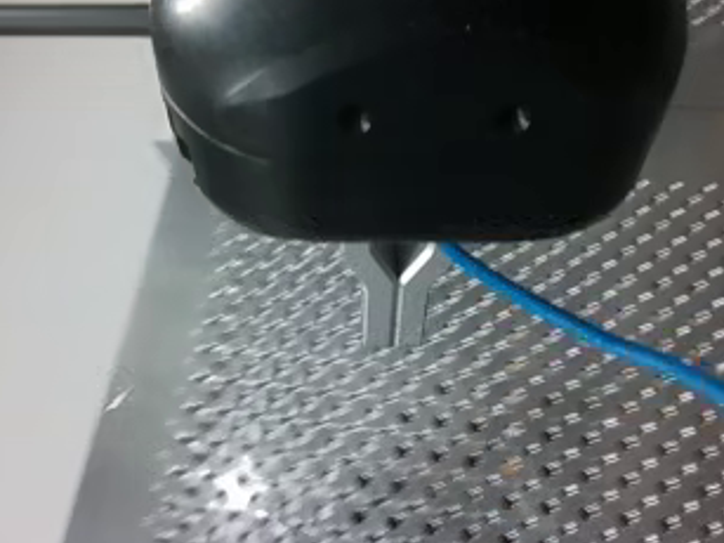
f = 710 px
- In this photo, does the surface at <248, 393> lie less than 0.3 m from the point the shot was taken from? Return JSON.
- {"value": false}
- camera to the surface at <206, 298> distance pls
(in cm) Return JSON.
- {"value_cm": 47.1}
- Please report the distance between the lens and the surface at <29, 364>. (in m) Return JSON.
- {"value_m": 0.486}
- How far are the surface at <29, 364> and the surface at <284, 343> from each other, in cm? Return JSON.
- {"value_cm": 18.4}
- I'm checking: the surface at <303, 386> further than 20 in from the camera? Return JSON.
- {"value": false}
